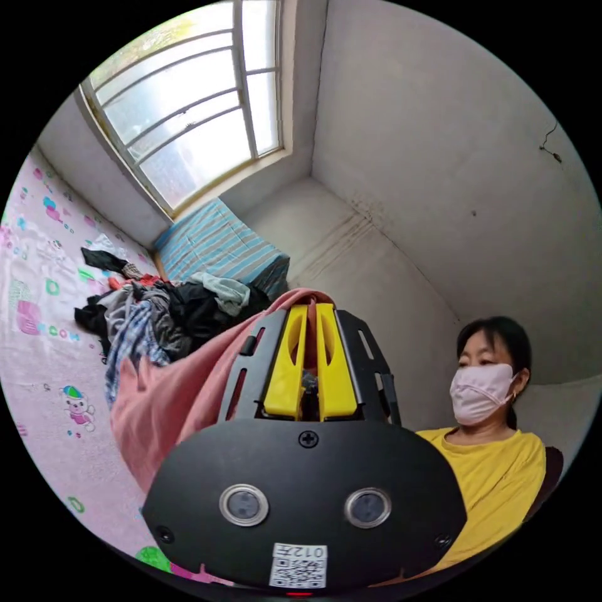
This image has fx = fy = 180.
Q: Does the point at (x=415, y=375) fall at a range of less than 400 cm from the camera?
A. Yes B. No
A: A. Yes
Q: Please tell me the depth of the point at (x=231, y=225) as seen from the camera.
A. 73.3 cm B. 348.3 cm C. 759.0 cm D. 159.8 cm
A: D. 159.8 cm
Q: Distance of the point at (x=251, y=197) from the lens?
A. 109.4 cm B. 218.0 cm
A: B. 218.0 cm
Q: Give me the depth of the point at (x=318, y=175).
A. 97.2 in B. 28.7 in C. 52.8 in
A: A. 97.2 in
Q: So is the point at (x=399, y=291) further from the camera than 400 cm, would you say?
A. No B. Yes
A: A. No
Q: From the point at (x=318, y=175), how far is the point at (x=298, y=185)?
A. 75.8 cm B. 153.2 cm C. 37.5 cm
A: C. 37.5 cm
